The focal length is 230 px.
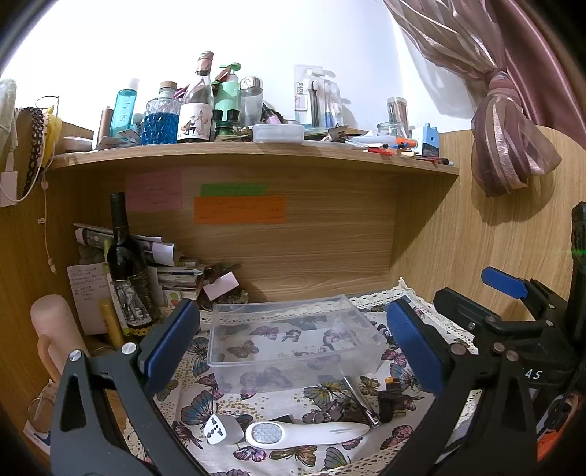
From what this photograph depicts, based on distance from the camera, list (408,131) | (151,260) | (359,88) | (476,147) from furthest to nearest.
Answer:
(359,88) > (408,131) > (151,260) > (476,147)

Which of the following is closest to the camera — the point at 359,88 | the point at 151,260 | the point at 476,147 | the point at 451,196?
the point at 476,147

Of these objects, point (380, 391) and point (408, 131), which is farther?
point (408, 131)

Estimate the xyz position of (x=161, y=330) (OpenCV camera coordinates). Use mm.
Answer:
(-54, 38, 75)

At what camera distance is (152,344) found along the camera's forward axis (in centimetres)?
6.6

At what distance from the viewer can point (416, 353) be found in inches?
2.86

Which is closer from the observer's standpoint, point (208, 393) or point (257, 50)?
point (208, 393)

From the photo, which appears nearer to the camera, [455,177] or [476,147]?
[476,147]

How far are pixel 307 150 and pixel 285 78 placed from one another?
0.33m

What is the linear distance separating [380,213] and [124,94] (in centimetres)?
67.5

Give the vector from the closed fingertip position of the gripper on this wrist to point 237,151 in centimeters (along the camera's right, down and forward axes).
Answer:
(-7.1, -14.2, 13.4)

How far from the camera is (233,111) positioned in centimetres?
33.4

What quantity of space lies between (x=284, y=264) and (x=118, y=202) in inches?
15.67

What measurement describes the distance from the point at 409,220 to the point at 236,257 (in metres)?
0.45

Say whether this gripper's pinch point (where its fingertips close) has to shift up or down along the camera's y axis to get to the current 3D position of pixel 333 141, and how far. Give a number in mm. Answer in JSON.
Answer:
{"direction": "up", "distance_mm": 171}

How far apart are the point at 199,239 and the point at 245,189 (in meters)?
0.16

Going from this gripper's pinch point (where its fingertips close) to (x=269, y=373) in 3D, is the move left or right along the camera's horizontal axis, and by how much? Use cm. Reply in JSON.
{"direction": "left", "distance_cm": 3.2}

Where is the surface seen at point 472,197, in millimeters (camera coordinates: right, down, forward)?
(356, -78, 338)

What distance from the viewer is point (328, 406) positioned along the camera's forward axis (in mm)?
252

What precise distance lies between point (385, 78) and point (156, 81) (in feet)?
2.09

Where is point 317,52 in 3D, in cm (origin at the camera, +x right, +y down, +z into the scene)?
(6.5, -49.6, 45.3)

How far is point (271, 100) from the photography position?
1.535ft

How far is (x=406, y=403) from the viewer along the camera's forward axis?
23.5 centimetres

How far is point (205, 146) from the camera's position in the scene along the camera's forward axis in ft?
0.82

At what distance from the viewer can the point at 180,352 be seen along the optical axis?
7.8 centimetres

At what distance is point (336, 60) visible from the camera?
18.50 inches

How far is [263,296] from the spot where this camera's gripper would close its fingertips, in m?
0.45
